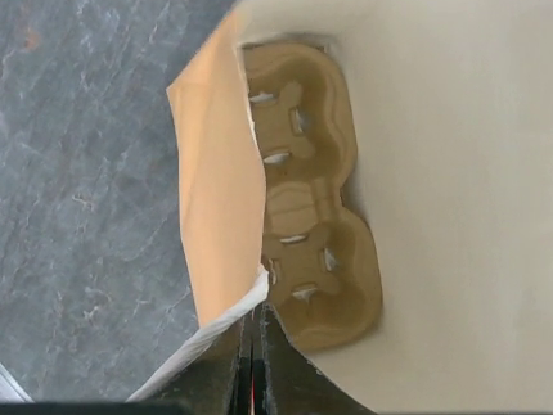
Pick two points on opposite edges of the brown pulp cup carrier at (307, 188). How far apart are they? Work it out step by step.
Actual size ≈ 16.6 cm
Endpoints: (284, 42), (333, 345)
Apparent size = √((333 − 284)² + (345 − 42)²) = 307 px
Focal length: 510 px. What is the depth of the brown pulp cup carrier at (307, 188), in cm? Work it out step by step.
Distance = focal length × actual size / apparent size = 510 × 16.6 / 307 = 27.6 cm
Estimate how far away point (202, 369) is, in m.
0.094
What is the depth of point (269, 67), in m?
0.271
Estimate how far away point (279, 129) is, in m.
0.280
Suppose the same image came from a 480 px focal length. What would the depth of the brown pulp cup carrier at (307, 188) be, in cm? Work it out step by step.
Distance = focal length × actual size / apparent size = 480 × 16.6 / 307 = 26.0 cm
